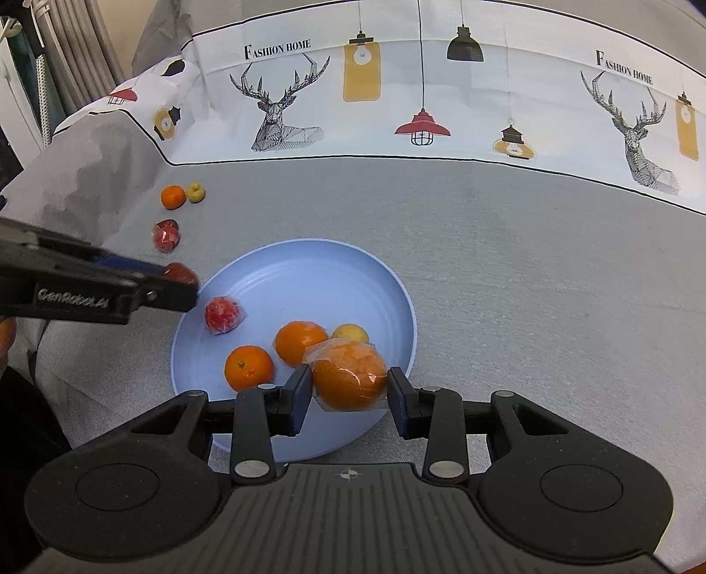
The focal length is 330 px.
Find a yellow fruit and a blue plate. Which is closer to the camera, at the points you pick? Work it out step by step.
Yellow fruit: pixel (349, 327), depth: about 24.3 cm
Blue plate: pixel (329, 284), depth: about 29.2 cm
Depths: 24.3 < 29.2
Closer to the camera: yellow fruit
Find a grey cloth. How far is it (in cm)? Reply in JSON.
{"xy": [557, 289], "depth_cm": 26.2}
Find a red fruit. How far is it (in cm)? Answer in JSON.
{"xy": [224, 313], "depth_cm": 26.5}
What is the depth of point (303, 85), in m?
0.478
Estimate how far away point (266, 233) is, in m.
0.358
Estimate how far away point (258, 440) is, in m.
0.068
